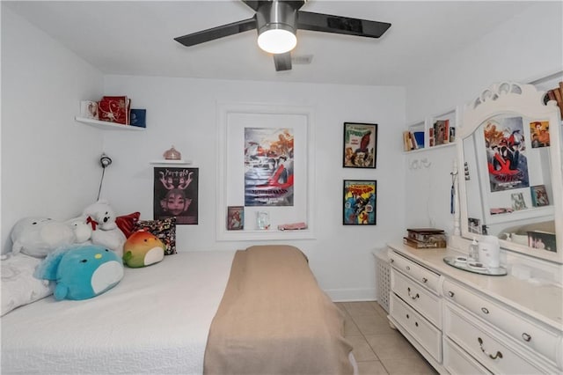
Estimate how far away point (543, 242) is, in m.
1.537
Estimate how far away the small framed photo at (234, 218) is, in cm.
296.1
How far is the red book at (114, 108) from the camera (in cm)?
260.7
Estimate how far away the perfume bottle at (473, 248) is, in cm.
185.2
